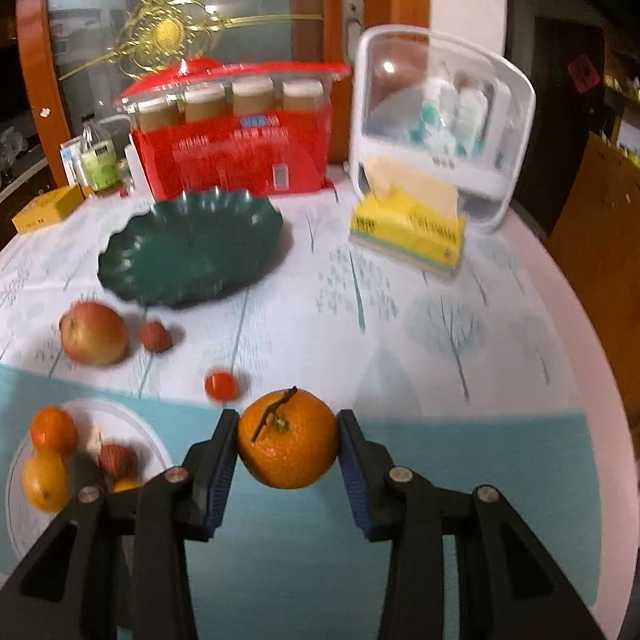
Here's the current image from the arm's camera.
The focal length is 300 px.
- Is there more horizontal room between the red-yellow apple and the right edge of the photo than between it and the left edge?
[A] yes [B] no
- A
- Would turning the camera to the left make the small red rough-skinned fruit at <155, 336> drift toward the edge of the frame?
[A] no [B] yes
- A
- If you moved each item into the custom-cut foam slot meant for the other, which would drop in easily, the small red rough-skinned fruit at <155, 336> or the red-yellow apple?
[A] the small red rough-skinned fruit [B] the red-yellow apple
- A
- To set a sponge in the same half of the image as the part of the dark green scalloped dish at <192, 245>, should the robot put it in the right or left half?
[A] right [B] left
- B
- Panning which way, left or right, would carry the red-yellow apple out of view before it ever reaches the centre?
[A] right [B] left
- A
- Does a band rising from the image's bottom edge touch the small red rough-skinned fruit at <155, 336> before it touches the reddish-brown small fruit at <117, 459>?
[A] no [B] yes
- A
